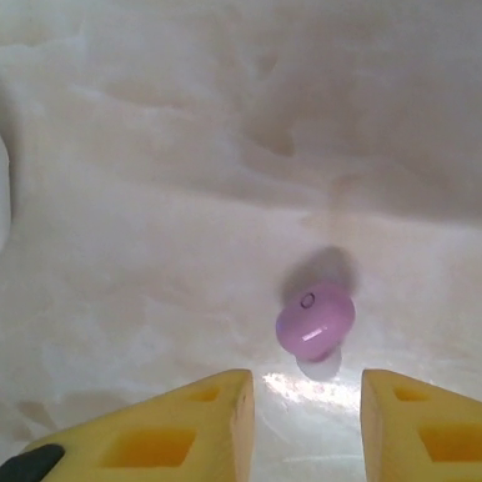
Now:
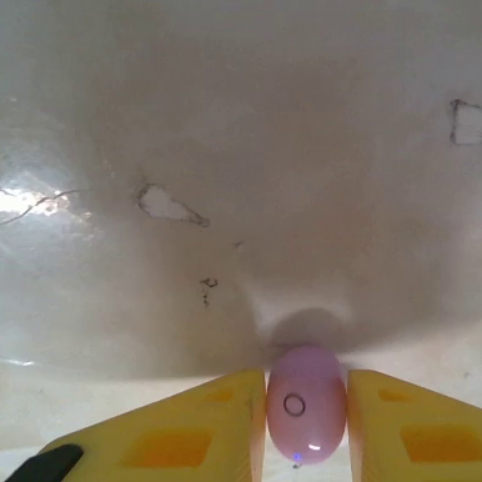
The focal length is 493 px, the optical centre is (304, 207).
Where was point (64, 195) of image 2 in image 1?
out of view
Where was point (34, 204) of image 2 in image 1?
out of view
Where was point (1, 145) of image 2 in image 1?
out of view
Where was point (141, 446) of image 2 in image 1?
on the gripper
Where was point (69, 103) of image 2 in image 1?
out of view
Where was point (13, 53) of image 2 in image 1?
out of view
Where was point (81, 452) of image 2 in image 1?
on the gripper
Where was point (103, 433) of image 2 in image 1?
on the gripper
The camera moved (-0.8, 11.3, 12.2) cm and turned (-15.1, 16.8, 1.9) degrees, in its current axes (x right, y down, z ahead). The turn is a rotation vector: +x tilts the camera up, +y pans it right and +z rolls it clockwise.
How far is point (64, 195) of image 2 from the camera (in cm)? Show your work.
Same point in image 1: out of view, so can't triangulate
Depth by eye ~ 7.5 cm
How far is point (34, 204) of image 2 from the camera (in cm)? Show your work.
Same point in image 1: out of view, so can't triangulate
Depth by eye ~ 7.5 cm
